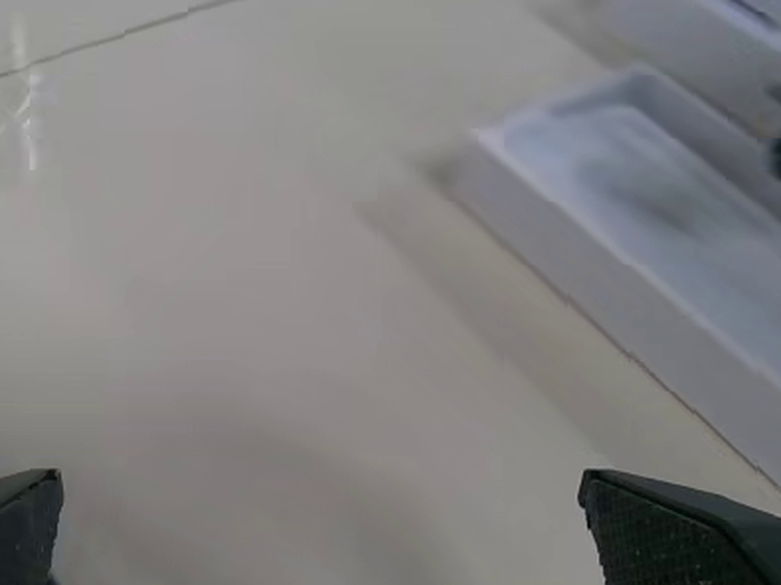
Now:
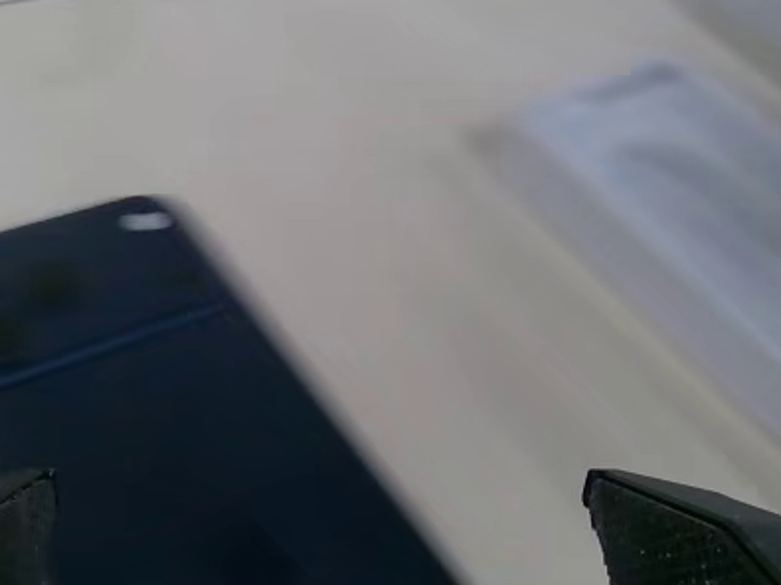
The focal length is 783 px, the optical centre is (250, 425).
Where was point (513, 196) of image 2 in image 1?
[417, 325]
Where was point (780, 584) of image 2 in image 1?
on the gripper
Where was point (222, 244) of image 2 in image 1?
hidden
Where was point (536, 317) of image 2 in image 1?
[461, 496]
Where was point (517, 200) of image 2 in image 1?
[422, 330]
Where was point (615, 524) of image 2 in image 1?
on the gripper
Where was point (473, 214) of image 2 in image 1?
[370, 361]
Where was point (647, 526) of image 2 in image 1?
on the gripper
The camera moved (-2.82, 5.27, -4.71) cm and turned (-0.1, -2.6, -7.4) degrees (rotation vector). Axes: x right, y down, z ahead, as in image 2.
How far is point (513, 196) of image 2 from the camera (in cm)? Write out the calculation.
Match in image 1: (417, 325)
Lens distortion: small
Without the rotation = (417, 325) rotated by (0.1, 2.6, 7.4) degrees = (466, 347)
Shift in y = 347 - 196 = 151 px
Pixels from centre = 347 - 425 = -78 px
Depth = (focal length × move down - pixels from centre × move ahead) / shift = (783 × 5.27 - (-78) × (-4.71)) / 151 = (4126.41 - 367.38) / 151 = 3759.03 / 151 = 24.9 cm
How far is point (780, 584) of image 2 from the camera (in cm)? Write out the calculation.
Match in image 1: it moves with the camera, so can't triangulate
Estimated depth ≈ 6.7 cm
